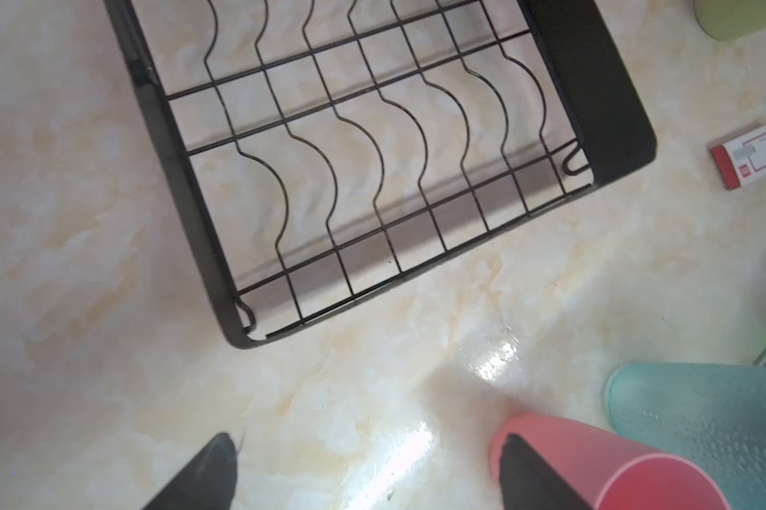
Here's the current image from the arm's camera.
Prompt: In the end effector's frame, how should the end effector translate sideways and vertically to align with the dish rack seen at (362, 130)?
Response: 0.3 cm left / 5.6 cm up

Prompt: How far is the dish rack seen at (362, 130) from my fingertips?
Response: About 19.5 cm

